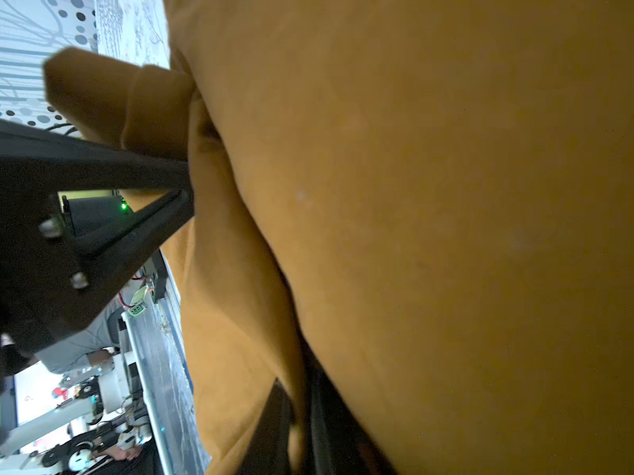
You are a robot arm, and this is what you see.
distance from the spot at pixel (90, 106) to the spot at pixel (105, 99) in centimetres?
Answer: 0.6
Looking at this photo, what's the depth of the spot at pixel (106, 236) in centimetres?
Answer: 10.8
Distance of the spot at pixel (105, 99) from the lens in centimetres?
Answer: 10.0
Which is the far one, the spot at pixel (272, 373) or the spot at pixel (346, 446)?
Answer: spot at pixel (272, 373)
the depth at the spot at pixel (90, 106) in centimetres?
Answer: 9.9
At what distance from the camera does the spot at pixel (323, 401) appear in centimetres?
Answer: 7.8
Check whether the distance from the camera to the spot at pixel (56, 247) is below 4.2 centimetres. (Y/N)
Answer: N
